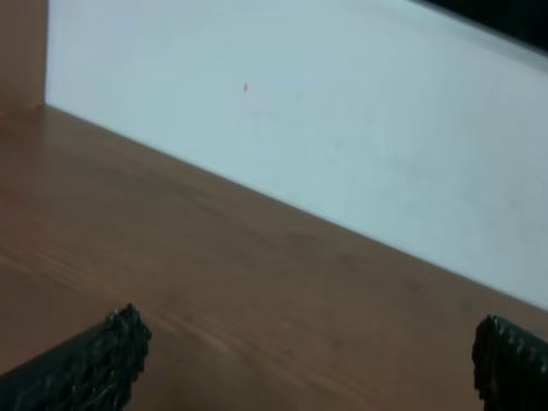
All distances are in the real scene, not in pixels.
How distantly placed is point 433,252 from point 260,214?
1.031 feet

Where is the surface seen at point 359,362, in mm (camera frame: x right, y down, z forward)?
(95, 175, 406)

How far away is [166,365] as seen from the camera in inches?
13.35

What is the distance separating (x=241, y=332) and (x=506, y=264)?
49.7 cm

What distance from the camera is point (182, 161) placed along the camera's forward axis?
0.683m

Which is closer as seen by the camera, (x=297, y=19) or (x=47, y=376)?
(x=47, y=376)

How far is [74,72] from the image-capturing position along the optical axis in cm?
67.0

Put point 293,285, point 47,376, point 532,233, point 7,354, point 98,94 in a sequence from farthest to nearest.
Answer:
point 98,94
point 532,233
point 293,285
point 7,354
point 47,376

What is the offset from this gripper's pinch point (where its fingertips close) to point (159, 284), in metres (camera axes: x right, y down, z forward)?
(-0.133, 0.053, 0.324)

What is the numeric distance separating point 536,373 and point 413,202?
0.572 meters

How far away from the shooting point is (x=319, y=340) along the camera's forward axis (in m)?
0.417

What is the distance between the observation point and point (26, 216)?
0.448 metres

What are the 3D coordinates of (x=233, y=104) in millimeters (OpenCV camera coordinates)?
(-65, -167, 622)

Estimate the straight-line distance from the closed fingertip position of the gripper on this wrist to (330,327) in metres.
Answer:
0.368

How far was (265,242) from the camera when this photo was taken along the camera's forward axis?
548mm

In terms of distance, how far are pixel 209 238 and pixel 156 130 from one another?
0.266m

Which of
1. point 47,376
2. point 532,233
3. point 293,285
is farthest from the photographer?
point 532,233

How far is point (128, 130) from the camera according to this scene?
69.0 cm

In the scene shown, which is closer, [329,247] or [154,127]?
[329,247]

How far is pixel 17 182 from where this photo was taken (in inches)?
19.58

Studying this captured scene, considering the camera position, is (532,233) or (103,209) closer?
(103,209)

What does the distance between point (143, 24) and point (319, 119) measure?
1.034 ft

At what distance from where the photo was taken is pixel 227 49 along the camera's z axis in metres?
0.589

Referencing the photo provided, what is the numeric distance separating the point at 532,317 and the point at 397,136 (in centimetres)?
39.4

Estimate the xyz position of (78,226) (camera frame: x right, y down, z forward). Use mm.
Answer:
(-229, 25, 460)

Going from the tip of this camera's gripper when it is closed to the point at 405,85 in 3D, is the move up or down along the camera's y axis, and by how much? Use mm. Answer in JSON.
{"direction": "up", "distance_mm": 217}

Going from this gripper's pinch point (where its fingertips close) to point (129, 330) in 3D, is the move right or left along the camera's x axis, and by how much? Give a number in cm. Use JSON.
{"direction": "left", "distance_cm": 4.6}
